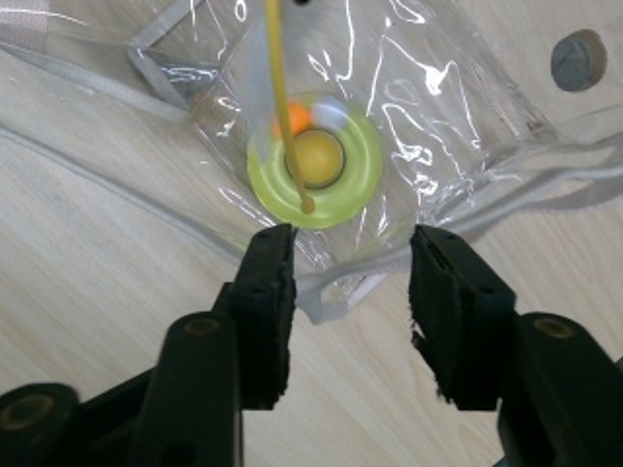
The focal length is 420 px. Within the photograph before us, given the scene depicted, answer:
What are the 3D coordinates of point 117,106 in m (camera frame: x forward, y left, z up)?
(0.293, 0.134, 0.088)

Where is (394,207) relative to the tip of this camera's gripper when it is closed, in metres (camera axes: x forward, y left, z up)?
(0.219, -0.055, 0.027)

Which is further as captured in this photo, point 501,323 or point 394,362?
point 394,362

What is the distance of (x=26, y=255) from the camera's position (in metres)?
0.304

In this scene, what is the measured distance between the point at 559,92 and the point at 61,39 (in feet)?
1.149

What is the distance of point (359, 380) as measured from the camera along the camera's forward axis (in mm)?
357

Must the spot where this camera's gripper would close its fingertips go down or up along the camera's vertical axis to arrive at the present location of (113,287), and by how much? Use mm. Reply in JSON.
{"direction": "down", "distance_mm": 33}

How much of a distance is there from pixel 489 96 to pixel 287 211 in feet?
0.612

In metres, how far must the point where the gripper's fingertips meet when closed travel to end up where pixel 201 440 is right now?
0.069

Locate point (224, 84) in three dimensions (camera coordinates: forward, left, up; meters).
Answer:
(0.298, 0.061, 0.105)

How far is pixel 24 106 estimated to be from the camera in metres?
0.284

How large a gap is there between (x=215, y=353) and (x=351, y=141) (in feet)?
0.706

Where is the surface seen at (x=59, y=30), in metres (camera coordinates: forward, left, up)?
(0.225, 0.134, 0.109)

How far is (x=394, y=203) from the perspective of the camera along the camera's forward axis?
331mm

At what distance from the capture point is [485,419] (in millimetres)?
382

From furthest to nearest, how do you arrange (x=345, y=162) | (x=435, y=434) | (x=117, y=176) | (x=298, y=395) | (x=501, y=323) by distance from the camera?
(x=435, y=434) → (x=298, y=395) → (x=117, y=176) → (x=345, y=162) → (x=501, y=323)

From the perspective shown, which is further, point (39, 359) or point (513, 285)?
point (513, 285)

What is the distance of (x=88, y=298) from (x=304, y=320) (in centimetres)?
16.4

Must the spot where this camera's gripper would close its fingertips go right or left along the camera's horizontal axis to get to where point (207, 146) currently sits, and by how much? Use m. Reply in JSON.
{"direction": "left", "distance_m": 0.085}

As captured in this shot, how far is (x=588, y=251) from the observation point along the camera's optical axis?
0.364 m

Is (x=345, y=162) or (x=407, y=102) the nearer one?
(x=345, y=162)

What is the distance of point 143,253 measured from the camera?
314 mm

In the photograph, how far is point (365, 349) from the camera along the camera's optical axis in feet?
1.157

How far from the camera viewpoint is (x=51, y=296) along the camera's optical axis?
31.1cm

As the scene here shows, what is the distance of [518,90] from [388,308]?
0.202 meters

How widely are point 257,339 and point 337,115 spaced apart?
207 millimetres

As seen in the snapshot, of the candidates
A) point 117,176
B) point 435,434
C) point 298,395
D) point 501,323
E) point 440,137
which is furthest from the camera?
point 435,434
